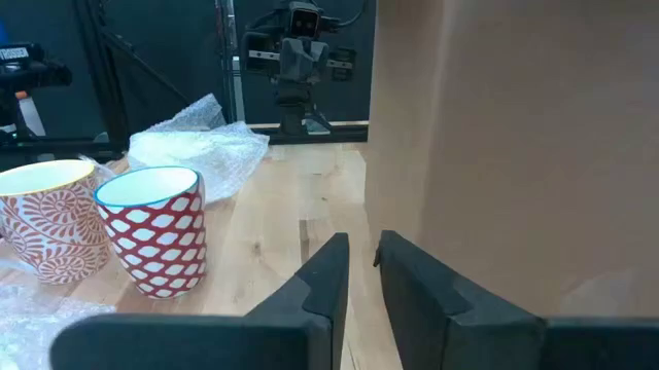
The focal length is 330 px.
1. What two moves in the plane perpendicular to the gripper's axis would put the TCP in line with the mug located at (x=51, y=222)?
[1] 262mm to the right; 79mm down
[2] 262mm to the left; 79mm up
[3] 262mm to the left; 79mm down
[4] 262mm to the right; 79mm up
[3]
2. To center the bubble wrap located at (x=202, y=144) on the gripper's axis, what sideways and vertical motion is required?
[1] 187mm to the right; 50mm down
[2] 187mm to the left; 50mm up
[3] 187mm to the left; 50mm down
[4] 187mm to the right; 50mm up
[3]
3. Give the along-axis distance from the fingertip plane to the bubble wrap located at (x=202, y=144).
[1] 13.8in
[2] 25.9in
[1]
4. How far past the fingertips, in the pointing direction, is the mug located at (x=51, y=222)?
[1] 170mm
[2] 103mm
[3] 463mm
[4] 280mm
[1]
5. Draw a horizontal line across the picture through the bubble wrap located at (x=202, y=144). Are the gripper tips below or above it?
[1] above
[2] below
[2]
